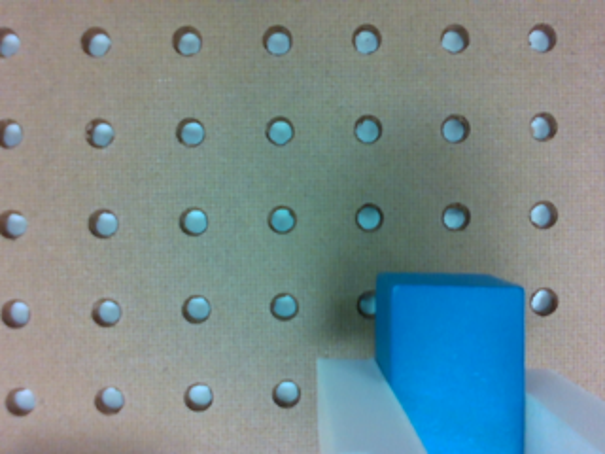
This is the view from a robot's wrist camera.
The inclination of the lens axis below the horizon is 87°.
